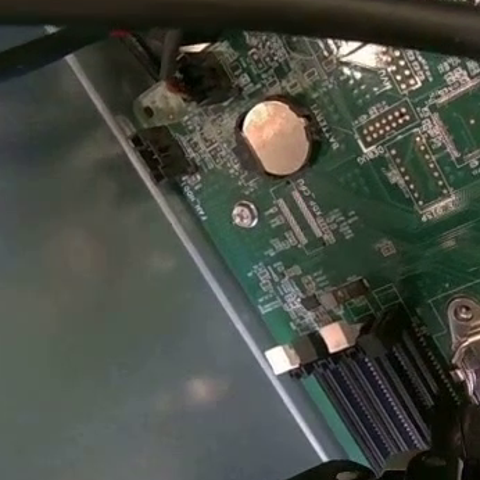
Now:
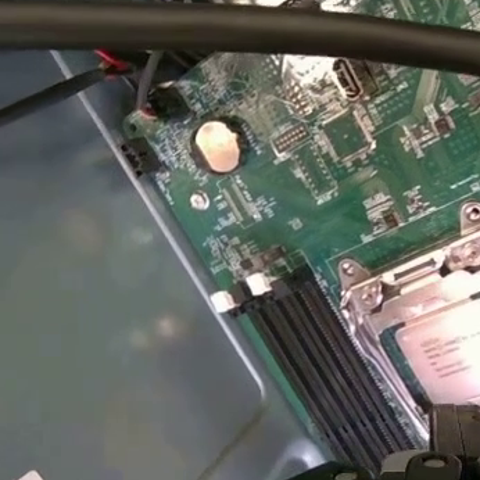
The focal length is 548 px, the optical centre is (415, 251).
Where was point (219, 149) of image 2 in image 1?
[278, 141]
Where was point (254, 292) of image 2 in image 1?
[331, 348]
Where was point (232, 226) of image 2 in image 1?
[291, 251]
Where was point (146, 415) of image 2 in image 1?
out of view
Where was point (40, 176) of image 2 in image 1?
[14, 186]
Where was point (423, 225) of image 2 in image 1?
out of view
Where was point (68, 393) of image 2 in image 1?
out of view
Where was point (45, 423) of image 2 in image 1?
out of view
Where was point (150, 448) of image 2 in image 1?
out of view
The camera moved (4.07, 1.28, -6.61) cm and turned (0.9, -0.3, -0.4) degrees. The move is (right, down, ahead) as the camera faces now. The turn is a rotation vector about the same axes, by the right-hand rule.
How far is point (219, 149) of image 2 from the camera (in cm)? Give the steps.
Match in image 1: (278, 141)
Lens distortion: small
With the camera's turn undone = (278, 141) rotated by (-0.9, 0.3, 0.4) degrees = (282, 149)
Parallax in x = 282 − 219 = 63 px
Pixels from centre = 282 − 415 = -133 px
Depth = (focal length × move right − pixels from centre × move ahead) ÷ parallax = (548 × 4.07 − (-133) × (-6.61)) ÷ 63 = (2230.36 − 879.13) ÷ 63 = 1351.23 ÷ 63 = 21.4 cm
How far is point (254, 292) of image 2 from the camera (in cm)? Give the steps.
Match in image 1: (331, 348)
Lens distortion: small
With the camera's turn undone = (331, 348) rotated by (-0.9, 0.3, 0.4) degrees = (333, 356)
Parallax in x = 333 − 254 = 79 px
Pixels from centre = 333 − 415 = -82 px
Depth = (focal length × move right − pixels from centre × move ahead) ÷ parallax = (548 × 4.07 − (-82) × (-6.61)) ÷ 79 = (2230.36 − 542.02) ÷ 79 = 1688.34 ÷ 79 = 21.4 cm
